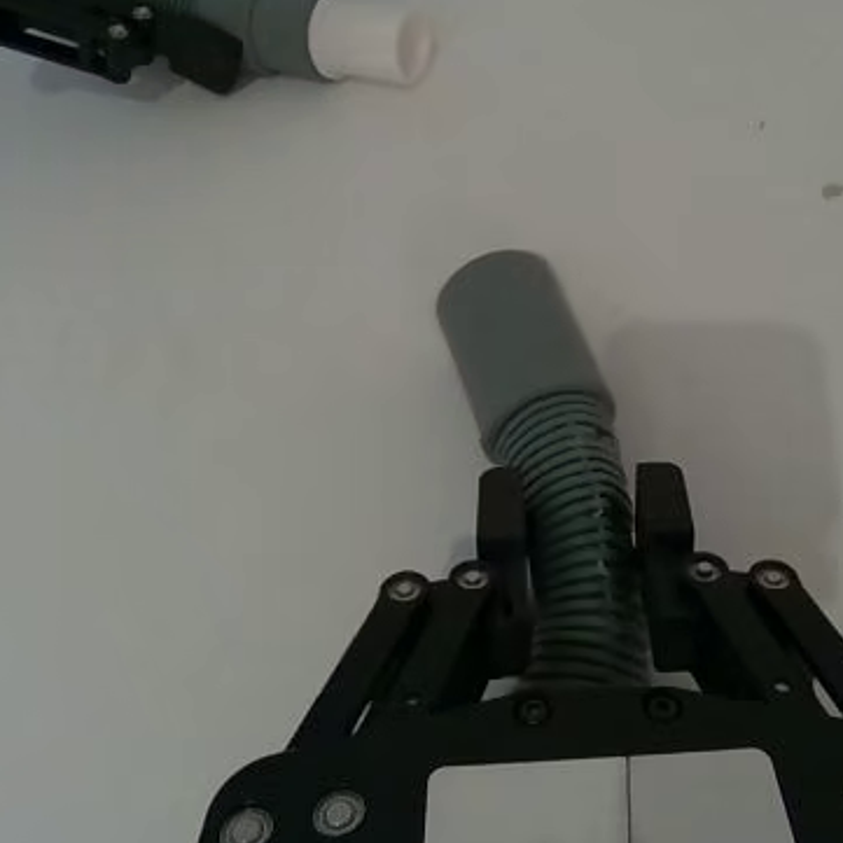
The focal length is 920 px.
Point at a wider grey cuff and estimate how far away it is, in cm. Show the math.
Position in the image: (517, 337)
Opposite edges: (458, 372), (576, 322)
Size in the image = √((576 − 458)² + (372 − 322)²) = 128 px
True size ≈ 2.7 cm
Distance from the camera = focal length × true size ÷ size in the image = 920 × 2.7 ÷ 128 = 19.4 cm
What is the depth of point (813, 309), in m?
0.207
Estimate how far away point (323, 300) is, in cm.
23.6
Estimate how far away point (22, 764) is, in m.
0.195
